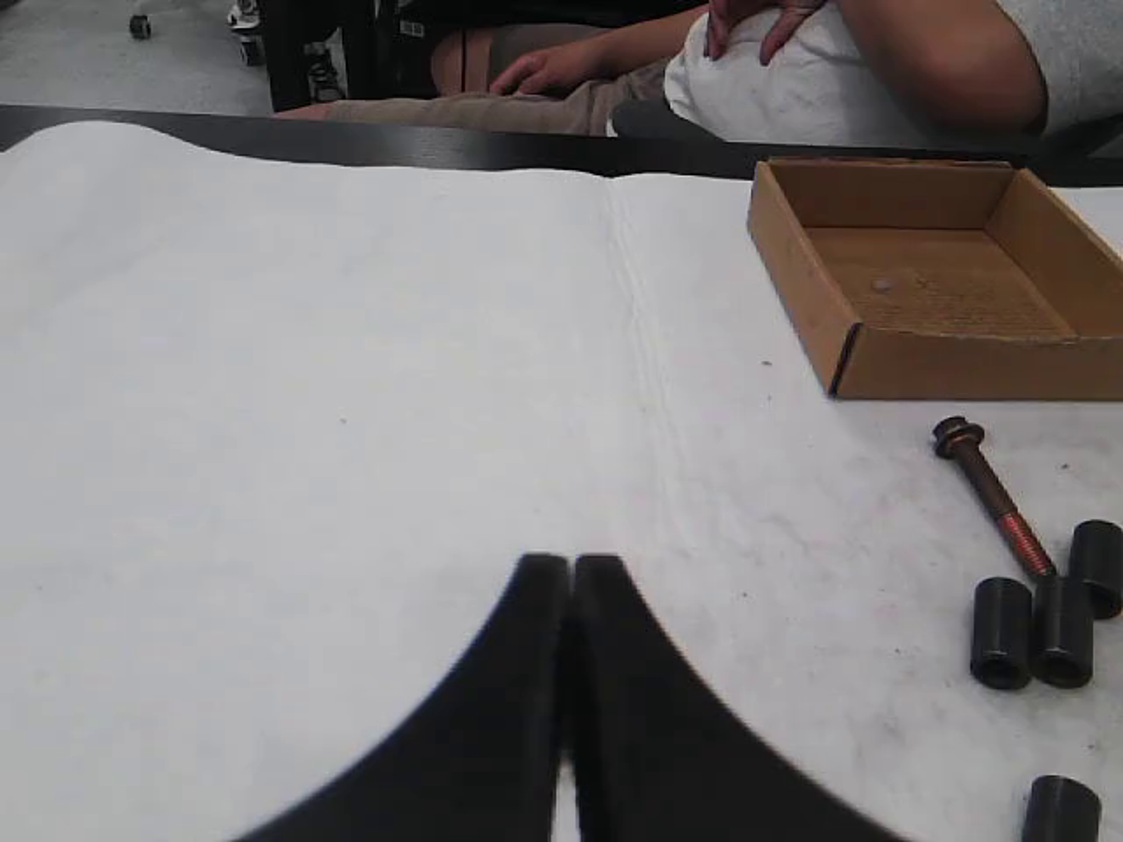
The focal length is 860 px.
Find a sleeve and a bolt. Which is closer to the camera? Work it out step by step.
Sleeve: pixel (1074, 35), depth: about 59.1 cm
Bolt: pixel (957, 437), depth: about 34.9 cm
Compare the depths: 34.9 < 59.1
Closer: bolt
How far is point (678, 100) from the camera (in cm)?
81.1
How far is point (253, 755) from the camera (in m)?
0.241
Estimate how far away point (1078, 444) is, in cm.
36.7
